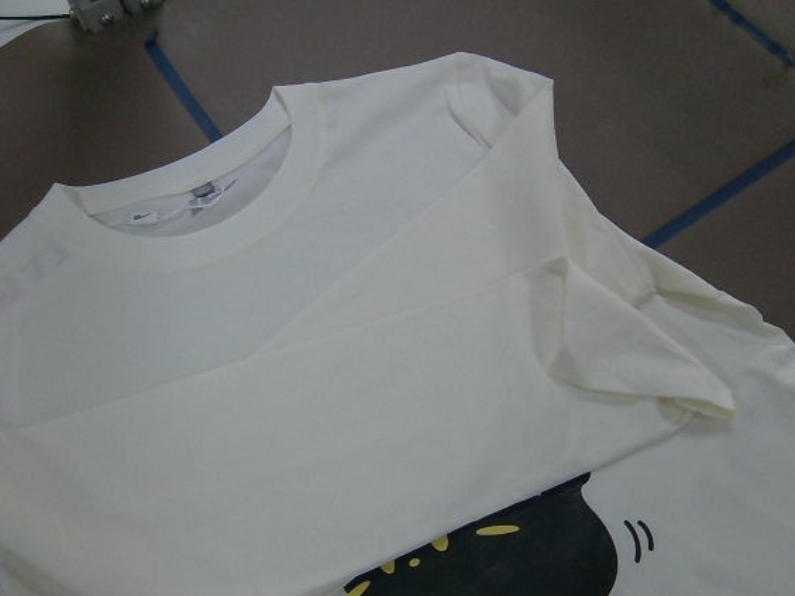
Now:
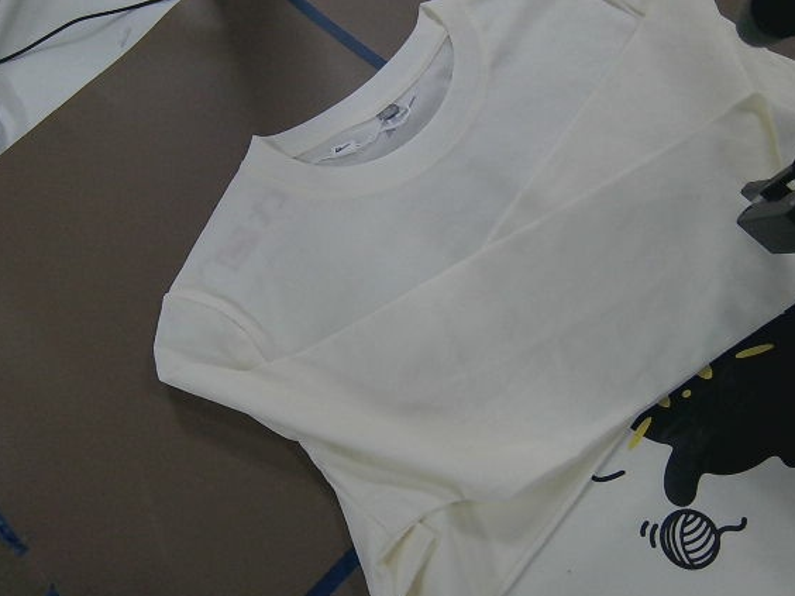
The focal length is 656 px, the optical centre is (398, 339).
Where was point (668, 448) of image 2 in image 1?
out of view
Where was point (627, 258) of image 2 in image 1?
[396, 400]
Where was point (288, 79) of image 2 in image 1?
[116, 132]
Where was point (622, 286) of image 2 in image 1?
[381, 429]
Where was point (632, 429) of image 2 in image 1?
[345, 590]
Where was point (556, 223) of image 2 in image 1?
[335, 345]
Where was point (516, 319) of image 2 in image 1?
[261, 441]
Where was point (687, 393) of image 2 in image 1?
[414, 562]
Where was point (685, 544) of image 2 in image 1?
out of view
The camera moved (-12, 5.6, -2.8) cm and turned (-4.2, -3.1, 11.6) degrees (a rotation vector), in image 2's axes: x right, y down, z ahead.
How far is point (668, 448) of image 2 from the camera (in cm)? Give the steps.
In image 1: out of view, so can't triangulate
Depth ≈ 37.2 cm
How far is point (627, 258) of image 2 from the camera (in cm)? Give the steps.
In image 1: (396, 400)
Lens distortion: small
With the camera's turn undone = (396, 400) rotated by (4.2, 3.1, -11.6) degrees = (439, 348)
Parallax in x = 439 - 627 = -188 px
Pixels from centre = 439 - 398 = 41 px
Depth = (focal length * move right - pixels from centre * move ahead) / parallax = (656 * (-12) - 41 * (-2.8)) / (-188) = (-7872 - (-114.8)) / (-188) = -7757.2 / (-188) = 41.3 cm
